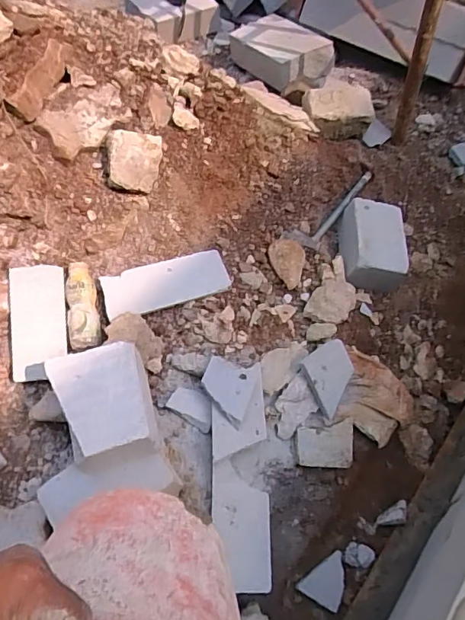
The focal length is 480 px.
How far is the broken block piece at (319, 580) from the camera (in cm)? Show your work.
Opposite edges: (336, 550), (336, 613)
Actual size across the view ≈ 12.4 cm
Size in the image = 613 - 550 = 63 px
Depth = focal length × actual size / size in the image = 480 × 12.4 / 63 = 94.5 cm
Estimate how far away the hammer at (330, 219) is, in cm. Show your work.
Opposite edges: (284, 238), (372, 173)
Actual size across the view ≈ 28.7 cm
Size in the image = √((372 - 284)² + (238 - 173)²) = 109 px
Depth = focal length × actual size / size in the image = 480 × 28.7 / 109 = 126.4 cm
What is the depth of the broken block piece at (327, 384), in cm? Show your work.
Opposite edges: (306, 356), (333, 417)
Actual size across the view ≈ 13.8 cm
Size in the image = √((333 - 306)² + (417 - 356)²) = 67 px
Depth = focal length × actual size / size in the image = 480 × 13.8 / 67 = 98.9 cm
